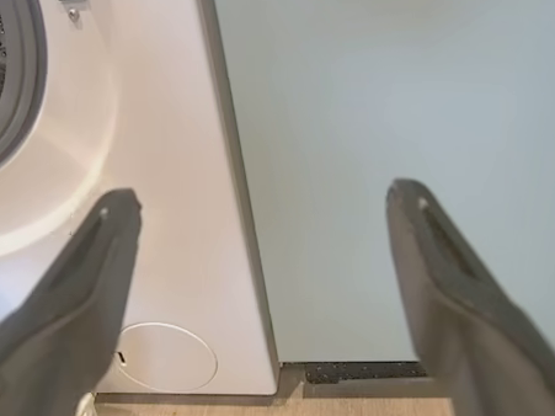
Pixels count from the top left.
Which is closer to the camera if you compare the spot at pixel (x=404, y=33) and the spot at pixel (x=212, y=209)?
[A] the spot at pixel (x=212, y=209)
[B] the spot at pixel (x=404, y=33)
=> [B] the spot at pixel (x=404, y=33)
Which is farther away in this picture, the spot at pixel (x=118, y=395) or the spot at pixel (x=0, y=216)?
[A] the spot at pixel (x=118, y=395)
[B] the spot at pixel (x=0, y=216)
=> [A] the spot at pixel (x=118, y=395)
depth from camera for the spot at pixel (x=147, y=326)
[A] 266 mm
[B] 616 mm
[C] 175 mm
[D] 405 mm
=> [B] 616 mm
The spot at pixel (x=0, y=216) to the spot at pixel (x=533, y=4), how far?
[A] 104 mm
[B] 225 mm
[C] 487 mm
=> [C] 487 mm
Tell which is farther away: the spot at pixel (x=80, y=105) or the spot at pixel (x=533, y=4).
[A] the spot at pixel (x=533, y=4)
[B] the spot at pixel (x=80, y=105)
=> [B] the spot at pixel (x=80, y=105)
